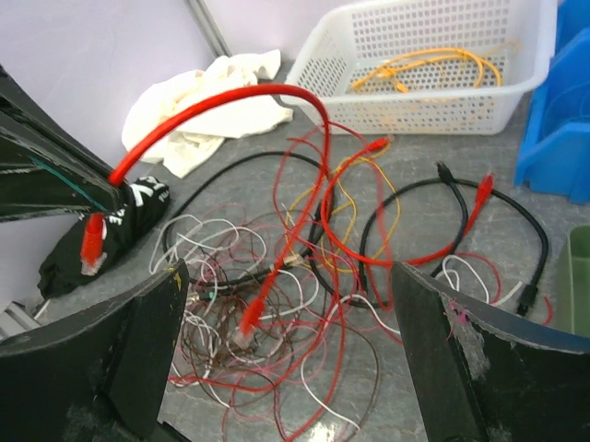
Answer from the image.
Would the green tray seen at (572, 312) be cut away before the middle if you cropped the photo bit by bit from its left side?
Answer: No
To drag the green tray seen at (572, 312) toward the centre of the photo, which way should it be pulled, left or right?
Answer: Left
